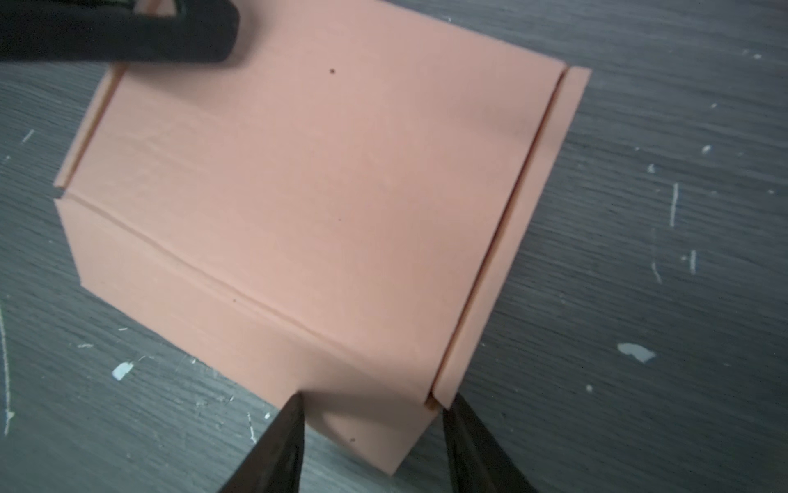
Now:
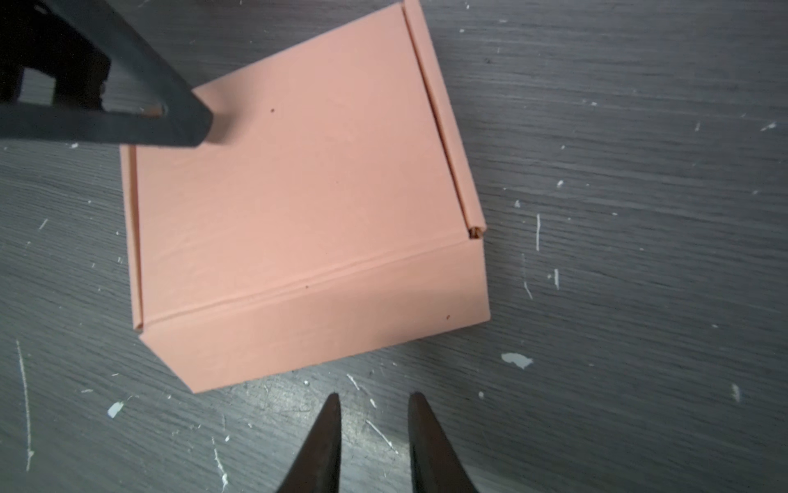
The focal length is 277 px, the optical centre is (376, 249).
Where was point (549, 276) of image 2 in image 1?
[684, 258]
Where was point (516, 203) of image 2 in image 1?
[650, 168]
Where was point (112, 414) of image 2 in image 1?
[117, 377]
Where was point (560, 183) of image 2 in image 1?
[707, 148]
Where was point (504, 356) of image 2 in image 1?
[621, 347]
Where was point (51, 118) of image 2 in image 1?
moved
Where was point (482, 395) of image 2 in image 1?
[590, 388]
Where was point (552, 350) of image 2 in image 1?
[680, 344]
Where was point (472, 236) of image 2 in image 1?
moved
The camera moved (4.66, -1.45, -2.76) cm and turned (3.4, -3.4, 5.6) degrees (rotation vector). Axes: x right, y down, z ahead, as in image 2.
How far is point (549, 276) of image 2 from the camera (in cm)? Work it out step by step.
In image 1: (684, 258)
Lens distortion: small
With the camera's turn undone = (684, 258) rotated by (-3.4, 3.4, -5.6) degrees = (724, 243)
Parallax in x = 724 - 549 = 175 px
Pixels from centre = 724 - 376 = 348 px
Depth = (focal length * move right - pixels from centre * move ahead) / parallax = (277 * 4.66 - 348 * (-2.76)) / 175 = (1290.82 - (-960.48)) / 175 = 2251.3 / 175 = 12.9 cm
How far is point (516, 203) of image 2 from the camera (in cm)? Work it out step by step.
In image 1: (650, 168)
Lens distortion: small
With the camera's turn undone = (650, 168) rotated by (-3.4, 3.4, -5.6) degrees = (670, 153)
Parallax in x = 670 - 516 = 154 px
Pixels from centre = 670 - 376 = 294 px
Depth = (focal length * move right - pixels from centre * move ahead) / parallax = (277 * 4.66 - 294 * (-2.76)) / 154 = (1290.82 - (-811.44)) / 154 = 2102.26 / 154 = 13.7 cm
